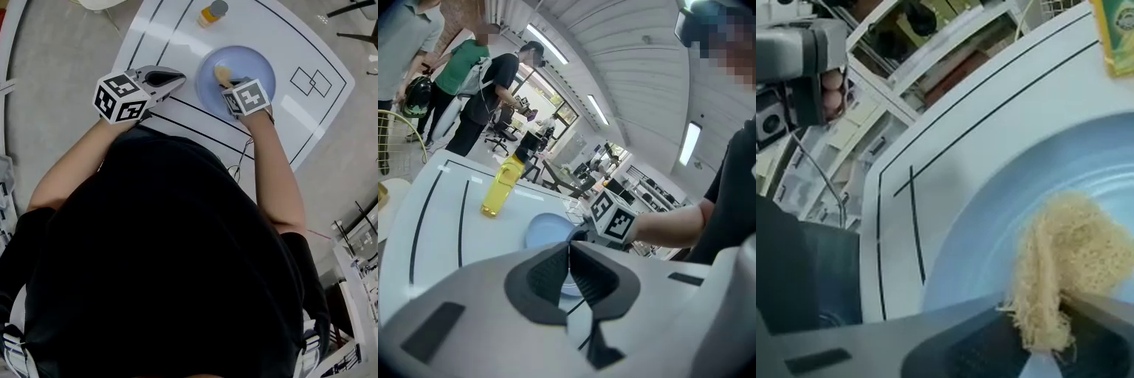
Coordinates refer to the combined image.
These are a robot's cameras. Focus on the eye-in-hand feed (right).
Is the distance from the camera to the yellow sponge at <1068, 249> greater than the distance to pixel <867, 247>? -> No.
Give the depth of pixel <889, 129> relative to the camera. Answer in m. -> Estimated at 1.692 meters.
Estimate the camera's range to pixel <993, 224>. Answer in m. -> It's about 0.144 meters away.
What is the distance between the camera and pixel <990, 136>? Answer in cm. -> About 21.7 centimeters.
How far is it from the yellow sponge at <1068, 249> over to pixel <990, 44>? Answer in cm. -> approx 182.1 centimeters
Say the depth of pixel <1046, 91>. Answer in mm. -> Close to 187 millimeters.
